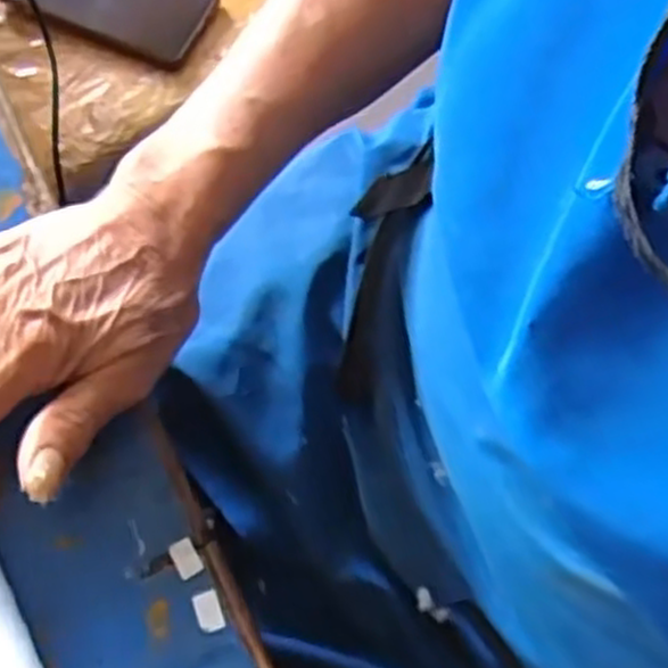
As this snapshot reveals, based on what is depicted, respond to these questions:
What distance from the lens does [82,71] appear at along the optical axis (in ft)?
2.052

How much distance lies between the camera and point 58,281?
0.985ft

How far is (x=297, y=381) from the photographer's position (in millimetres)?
399

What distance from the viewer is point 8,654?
281 mm

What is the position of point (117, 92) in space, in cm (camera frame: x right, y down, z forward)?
(-16.4, -18.3, 62.3)

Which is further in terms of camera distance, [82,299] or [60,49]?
[60,49]

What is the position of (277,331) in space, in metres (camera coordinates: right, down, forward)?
(-0.027, -0.002, 0.398)

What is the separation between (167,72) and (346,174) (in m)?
0.259

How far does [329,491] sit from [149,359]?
0.122m

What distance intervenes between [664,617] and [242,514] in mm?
209

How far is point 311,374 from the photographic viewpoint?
0.403 m

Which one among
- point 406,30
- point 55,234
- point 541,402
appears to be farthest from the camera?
point 406,30

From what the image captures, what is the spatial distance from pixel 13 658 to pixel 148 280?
0.131 metres

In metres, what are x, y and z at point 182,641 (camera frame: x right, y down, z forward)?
(-0.052, 0.101, 0.301)

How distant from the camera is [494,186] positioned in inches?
9.18

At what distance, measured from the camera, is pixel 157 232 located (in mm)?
318

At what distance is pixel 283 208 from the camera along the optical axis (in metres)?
0.428

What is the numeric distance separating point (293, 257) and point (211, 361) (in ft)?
0.204

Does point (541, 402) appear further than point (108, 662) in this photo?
No

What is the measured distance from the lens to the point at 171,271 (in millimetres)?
317

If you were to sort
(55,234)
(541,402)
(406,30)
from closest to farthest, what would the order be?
(541,402), (55,234), (406,30)

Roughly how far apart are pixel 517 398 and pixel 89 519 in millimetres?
168

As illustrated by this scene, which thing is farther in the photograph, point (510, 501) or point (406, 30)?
point (406, 30)
